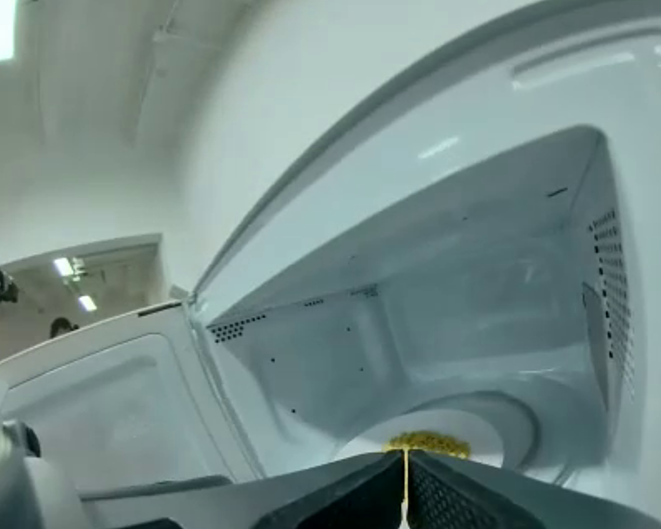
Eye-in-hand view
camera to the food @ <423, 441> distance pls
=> Depth: 17.4 centimeters.
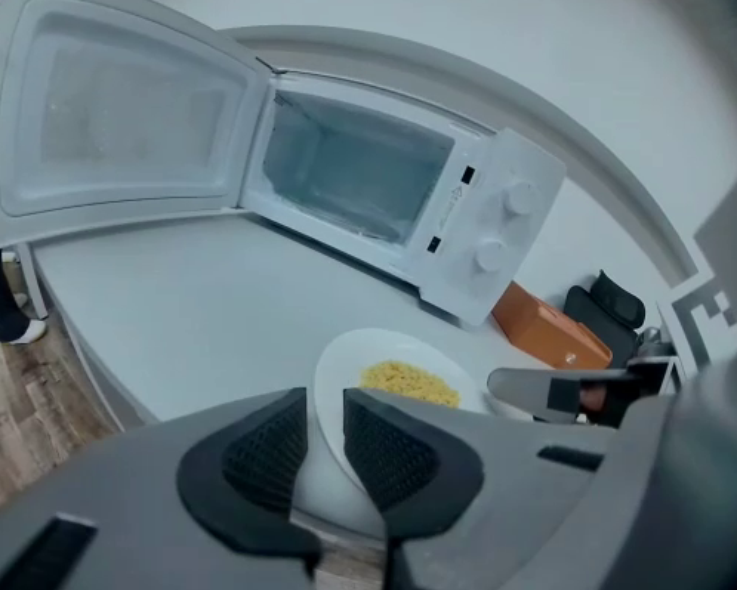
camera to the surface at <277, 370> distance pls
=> Depth: 13.7 centimeters.
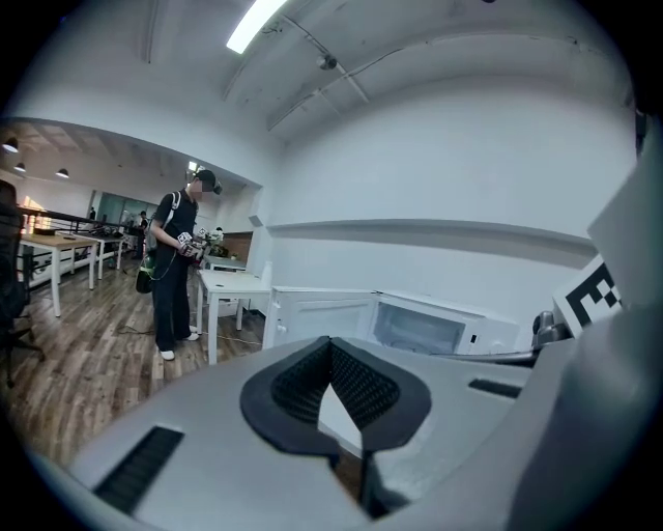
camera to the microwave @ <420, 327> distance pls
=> Depth: 64.2 centimeters.
